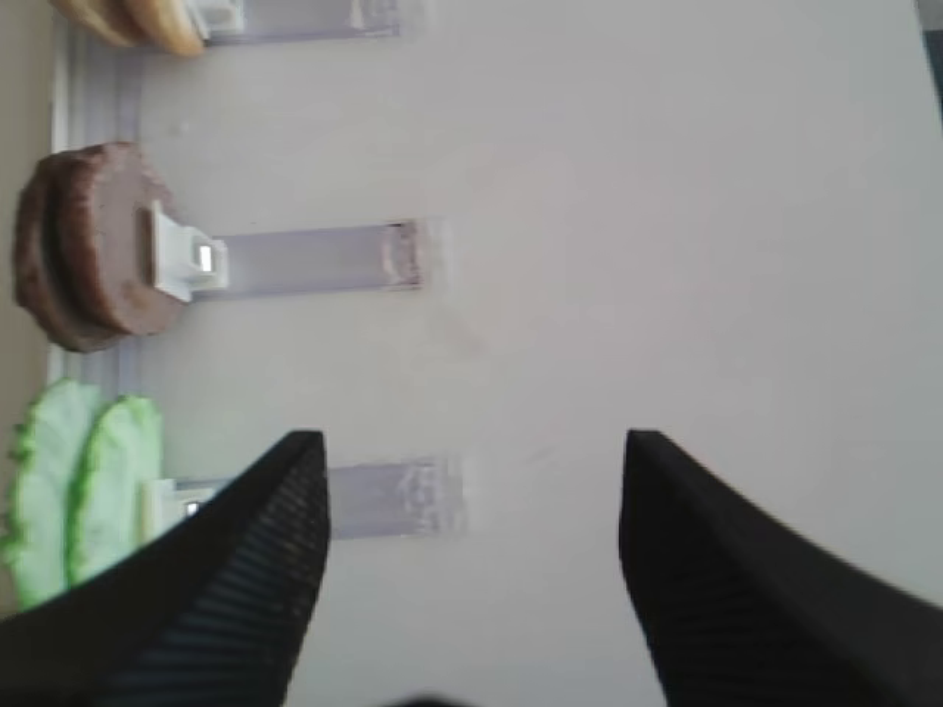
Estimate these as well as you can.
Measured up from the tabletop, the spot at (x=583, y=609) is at 0.0 cm.
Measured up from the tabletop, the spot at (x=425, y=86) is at 0.0 cm.
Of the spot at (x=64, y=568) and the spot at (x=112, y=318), the spot at (x=64, y=568) is higher.
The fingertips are 24.3 cm off the tabletop.
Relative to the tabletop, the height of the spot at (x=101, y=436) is 8.4 cm.
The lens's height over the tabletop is 36.8 cm.
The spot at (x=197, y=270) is 3.0 cm above the tabletop.
